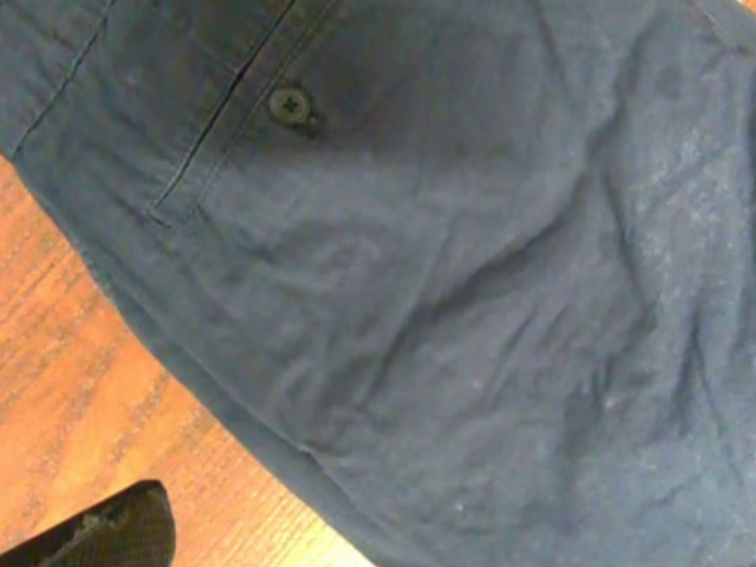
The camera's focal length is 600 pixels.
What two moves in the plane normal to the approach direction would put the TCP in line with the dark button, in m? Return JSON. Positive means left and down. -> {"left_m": 0.069, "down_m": -0.048}
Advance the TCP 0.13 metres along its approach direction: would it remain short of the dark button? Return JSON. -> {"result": true}
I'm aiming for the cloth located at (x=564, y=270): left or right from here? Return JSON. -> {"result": "right"}
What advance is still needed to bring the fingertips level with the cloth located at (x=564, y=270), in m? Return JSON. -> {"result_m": 0.161}
